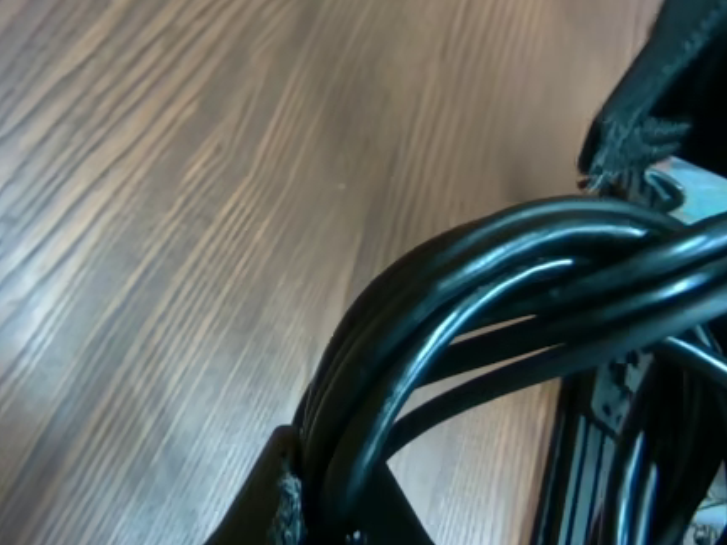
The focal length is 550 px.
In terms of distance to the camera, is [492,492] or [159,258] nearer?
[159,258]

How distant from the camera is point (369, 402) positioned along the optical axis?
7.6 cm

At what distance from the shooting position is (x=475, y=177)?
37.7 cm

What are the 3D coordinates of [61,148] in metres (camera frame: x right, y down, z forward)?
(-0.122, -0.050, 0.213)

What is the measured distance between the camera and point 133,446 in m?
0.215

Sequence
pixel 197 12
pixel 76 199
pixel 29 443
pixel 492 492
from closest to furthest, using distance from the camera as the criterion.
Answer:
pixel 29 443, pixel 76 199, pixel 197 12, pixel 492 492

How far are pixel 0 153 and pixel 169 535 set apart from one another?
0.164m

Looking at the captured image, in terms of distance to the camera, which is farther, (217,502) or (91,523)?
(217,502)

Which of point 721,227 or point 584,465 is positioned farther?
point 584,465

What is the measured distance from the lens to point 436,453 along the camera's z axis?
319 mm

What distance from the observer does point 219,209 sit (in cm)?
25.4

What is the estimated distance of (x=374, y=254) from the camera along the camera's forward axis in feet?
1.017

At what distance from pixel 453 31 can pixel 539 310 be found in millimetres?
347

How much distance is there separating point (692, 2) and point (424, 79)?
0.762 feet

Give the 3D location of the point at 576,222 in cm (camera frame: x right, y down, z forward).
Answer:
(3.4, -0.8, 8.8)

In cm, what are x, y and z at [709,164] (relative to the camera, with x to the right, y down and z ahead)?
(11.3, -3.6, 18.4)

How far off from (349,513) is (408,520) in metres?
0.012

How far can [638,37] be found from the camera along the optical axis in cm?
58.8

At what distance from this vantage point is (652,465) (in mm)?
111

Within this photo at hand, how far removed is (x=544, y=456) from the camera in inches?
14.89

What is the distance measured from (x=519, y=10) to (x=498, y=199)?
17.2 cm

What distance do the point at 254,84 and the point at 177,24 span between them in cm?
4.6

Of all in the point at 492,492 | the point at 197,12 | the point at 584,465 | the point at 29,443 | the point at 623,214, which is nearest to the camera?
the point at 623,214
